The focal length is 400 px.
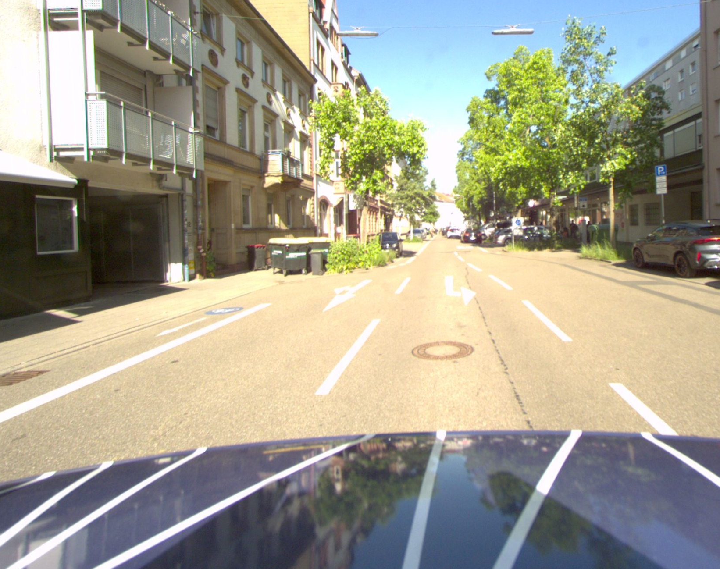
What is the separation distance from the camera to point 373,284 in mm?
12668

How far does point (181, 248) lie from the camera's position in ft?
45.2

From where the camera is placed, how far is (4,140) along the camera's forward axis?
345 inches

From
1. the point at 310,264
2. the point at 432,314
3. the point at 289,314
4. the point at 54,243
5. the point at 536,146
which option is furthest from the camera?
the point at 536,146

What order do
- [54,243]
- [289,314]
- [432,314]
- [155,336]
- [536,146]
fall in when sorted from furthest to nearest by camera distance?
[536,146] → [54,243] → [289,314] → [155,336] → [432,314]

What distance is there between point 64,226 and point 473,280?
10.0 metres

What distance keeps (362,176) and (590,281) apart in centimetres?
1034

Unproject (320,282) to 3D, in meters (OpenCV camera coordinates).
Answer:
(-1.15, -0.11, 14.21)

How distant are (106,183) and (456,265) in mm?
11832

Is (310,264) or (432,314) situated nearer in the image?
(432,314)

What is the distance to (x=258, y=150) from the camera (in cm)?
1838

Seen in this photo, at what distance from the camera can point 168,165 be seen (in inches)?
428

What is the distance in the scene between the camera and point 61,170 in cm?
988

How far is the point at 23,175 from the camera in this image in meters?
7.93

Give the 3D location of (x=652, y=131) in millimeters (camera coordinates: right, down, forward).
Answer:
(13094, -6727, 14955)

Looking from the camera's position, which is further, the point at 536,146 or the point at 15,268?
the point at 536,146

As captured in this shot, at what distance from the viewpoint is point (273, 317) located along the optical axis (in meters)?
8.95

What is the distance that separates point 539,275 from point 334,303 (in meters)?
6.84

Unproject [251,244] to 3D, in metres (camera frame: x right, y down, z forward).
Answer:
(-4.28, -1.76, 18.00)

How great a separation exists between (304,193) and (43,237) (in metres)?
15.1

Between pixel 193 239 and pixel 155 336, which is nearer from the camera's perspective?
pixel 155 336

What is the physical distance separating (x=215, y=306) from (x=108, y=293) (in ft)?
14.0

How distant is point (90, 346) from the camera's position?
7.71 metres
